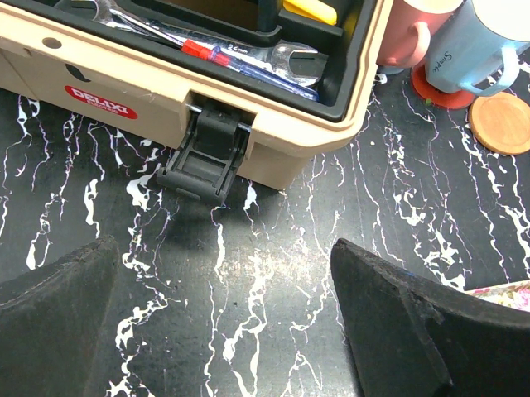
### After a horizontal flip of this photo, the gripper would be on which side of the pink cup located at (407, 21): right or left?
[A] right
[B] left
A

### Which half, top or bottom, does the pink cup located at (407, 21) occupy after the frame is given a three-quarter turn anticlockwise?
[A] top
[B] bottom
B

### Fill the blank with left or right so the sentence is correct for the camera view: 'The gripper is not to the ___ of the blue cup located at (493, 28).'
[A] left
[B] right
B

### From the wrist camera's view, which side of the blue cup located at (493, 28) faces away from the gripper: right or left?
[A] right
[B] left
A

